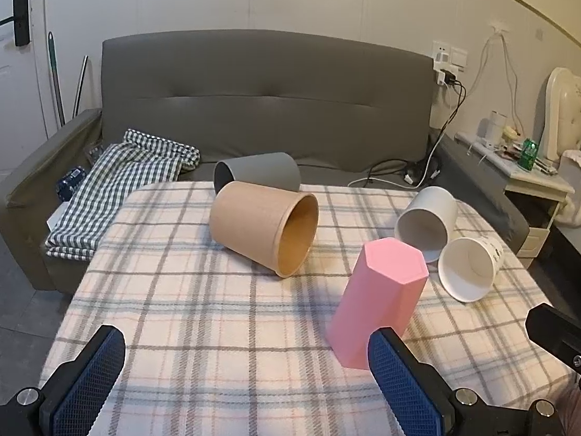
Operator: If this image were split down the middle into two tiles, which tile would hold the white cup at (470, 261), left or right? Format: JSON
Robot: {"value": "right"}
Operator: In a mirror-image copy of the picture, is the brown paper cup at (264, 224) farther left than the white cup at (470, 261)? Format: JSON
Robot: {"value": "no"}
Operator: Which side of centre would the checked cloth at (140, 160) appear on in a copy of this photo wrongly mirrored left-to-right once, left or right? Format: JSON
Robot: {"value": "right"}
